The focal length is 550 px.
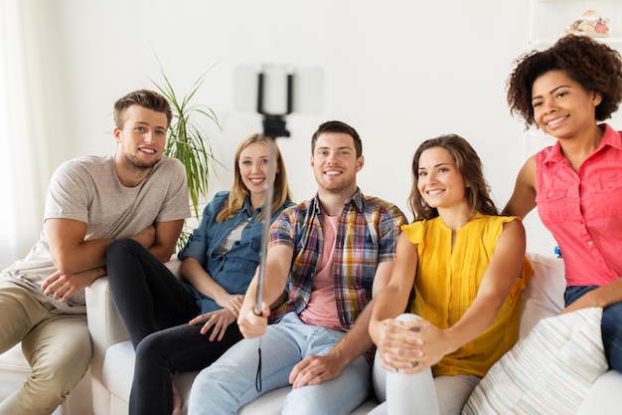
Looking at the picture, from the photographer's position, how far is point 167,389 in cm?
161

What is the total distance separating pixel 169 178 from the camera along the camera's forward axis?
2.13 meters

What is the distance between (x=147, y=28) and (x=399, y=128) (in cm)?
171

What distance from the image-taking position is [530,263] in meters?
1.63

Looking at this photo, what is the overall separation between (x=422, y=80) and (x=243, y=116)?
1073mm

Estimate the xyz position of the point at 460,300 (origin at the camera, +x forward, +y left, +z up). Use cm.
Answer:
(148, -40, -25)

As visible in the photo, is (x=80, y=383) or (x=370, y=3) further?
(x=370, y=3)

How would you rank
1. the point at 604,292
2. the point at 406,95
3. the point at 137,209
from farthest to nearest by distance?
1. the point at 406,95
2. the point at 137,209
3. the point at 604,292

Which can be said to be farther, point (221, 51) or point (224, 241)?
point (221, 51)

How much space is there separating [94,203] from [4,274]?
0.49 metres

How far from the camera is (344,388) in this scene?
4.70ft

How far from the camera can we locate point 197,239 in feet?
7.11

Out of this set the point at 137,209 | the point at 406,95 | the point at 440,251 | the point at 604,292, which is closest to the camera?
the point at 604,292

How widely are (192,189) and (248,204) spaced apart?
1038mm

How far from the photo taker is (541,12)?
101 inches

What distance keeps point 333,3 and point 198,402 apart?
227 cm

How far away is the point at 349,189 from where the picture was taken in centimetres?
182

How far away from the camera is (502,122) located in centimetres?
273

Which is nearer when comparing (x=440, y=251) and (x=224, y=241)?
(x=440, y=251)

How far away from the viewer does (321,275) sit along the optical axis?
68.8 inches

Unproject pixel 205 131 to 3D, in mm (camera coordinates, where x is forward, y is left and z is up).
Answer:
(3338, 643, 459)

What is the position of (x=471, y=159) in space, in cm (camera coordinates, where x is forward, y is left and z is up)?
(158, -46, 14)

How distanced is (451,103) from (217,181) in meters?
1.45
